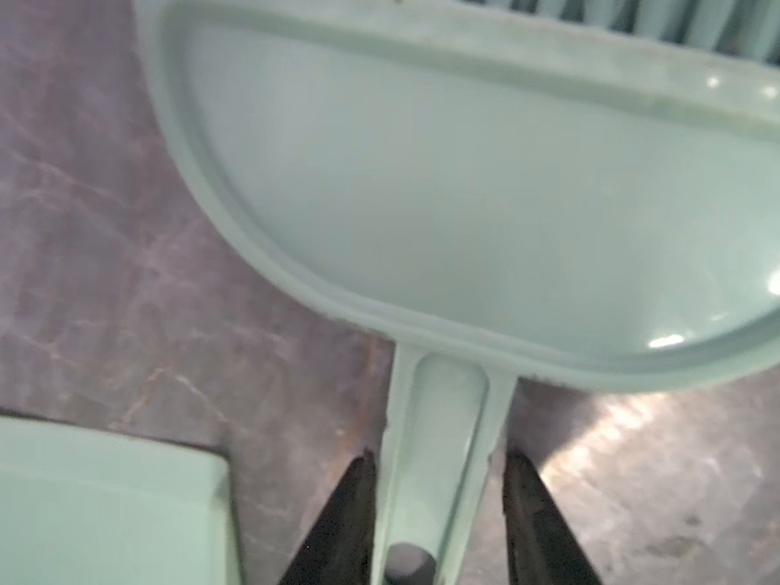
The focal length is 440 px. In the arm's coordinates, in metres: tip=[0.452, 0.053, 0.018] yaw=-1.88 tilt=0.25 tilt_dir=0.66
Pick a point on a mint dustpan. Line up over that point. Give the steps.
Mint dustpan: pixel (585, 207)
Going straight down, the gripper lands at: (439, 471)
Offset right in the picture ≈ 0.024 m
Offset up in the picture ≈ 0.059 m
Picture right, in the arm's axes = (cos(yaw), sin(yaw)) = (cos(-1.88), sin(-1.88)) = (-0.304, -0.953)
Picture up, in the arm's axes = (-sin(yaw), cos(yaw)) = (0.953, -0.304)
Move = offset right * picture right + offset up * picture up = 0.024 * (-0.304, -0.953) + 0.059 * (0.953, -0.304) = (0.049, -0.041) m
Target = tip + move = (0.452, 0.053) + (0.049, -0.041) = (0.501, 0.012) m
Length of the move = sqrt(0.049^2 + (-0.041)^2) = 0.064 m
Already lined up (within 0.02 m)? 0.064 >= 0.02, so no
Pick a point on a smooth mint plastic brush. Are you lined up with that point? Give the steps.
Smooth mint plastic brush: pixel (480, 133)
Going straight down, the gripper lands at: (439, 471)
Offset right in the picture ≈ 0.007 m
Offset up in the picture ≈ 0.069 m
Picture right, in the arm's axes = (cos(yaw), sin(yaw)) = (cos(-1.88), sin(-1.88)) = (-0.304, -0.953)
Picture up, in the arm's axes = (-sin(yaw), cos(yaw)) = (0.953, -0.304)
Move = offset right * picture right + offset up * picture up = 0.007 * (-0.304, -0.953) + 0.069 * (0.953, -0.304) = (0.064, -0.028) m
Target = tip + move = (0.452, 0.053) + (0.064, -0.028) = (0.516, 0.025) m
Length of the move = sqrt(0.064^2 + (-0.028)^2) = 0.070 m
Lined up (within 0.02 m)? 0.070 >= 0.02, so no
